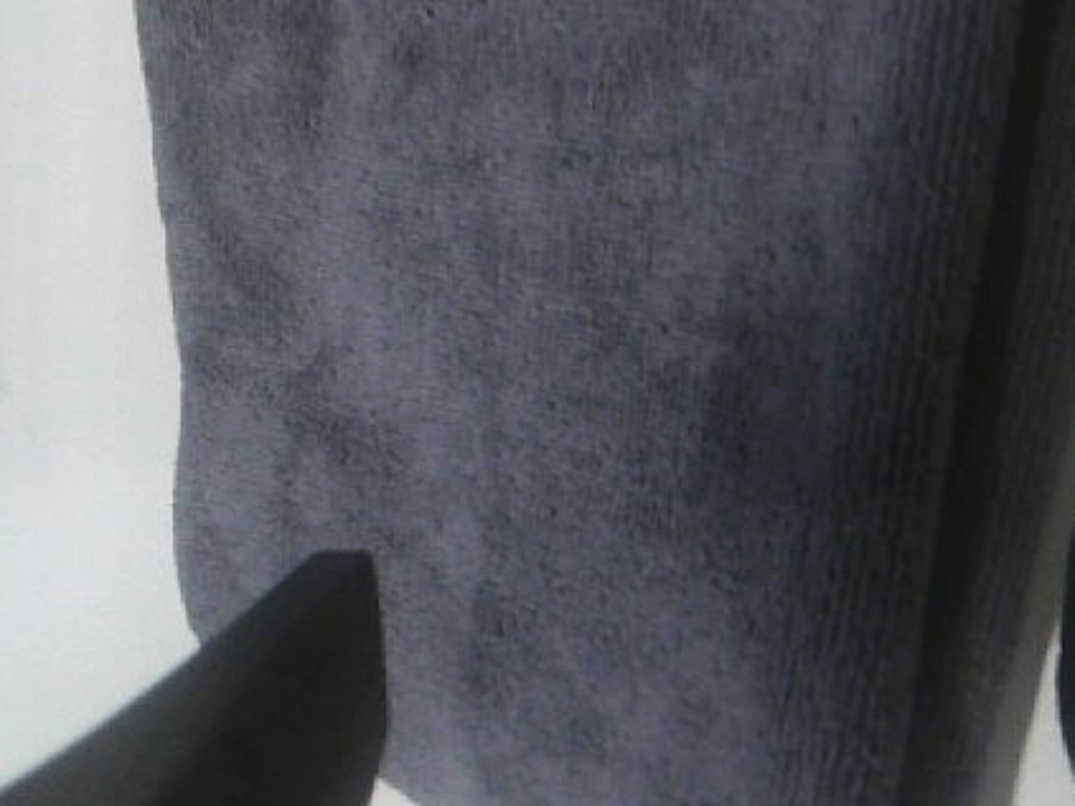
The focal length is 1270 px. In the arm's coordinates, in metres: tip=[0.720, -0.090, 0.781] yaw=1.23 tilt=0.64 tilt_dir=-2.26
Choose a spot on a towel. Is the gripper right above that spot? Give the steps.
Towel: at (621, 90)
Where the gripper would land: (805, 571)
Offset right in the picture ~ -0.028 m
Offset up in the picture ~ 0.050 m
Picture right, in the arm's axes = (cos(yaw), sin(yaw)) = (cos(1.23), sin(1.23)) = (0.334, 0.942)
Picture up, in the arm's axes = (-sin(yaw), cos(yaw)) = (-0.942, 0.334)
Move = offset right * picture right + offset up * picture up = -0.028 * (0.334, 0.942) + 0.050 * (-0.942, 0.334) = (-0.056, -0.010) m
New position = tip + move = (0.720, -0.090) + (-0.056, -0.010) = (0.664, -0.100) m
Distance to move = sqrt((-0.056)**2 + (-0.010)**2) = 0.057 m
Lined up (within 0.02 m)? 0.057 >= 0.02, so no
